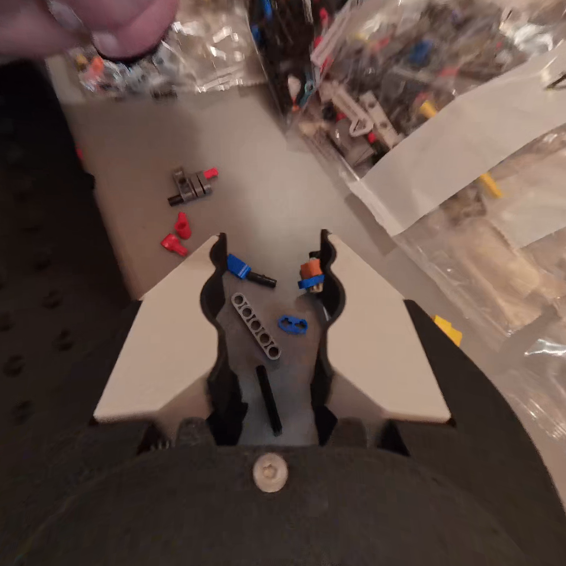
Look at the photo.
i need the depth for the surface at (201, 132)
I need it in millimetres. Number only.

190

i need the depth for the surface at (248, 375)
I need it in millimetres. Number only.

156

i need the depth for the surface at (261, 336)
I need it in millimetres. Number only.

160

i need the depth for the surface at (256, 344)
I need it in millimetres. Number only.

160

i need the depth for the surface at (246, 105)
I need it in millimetres. Number only.

195

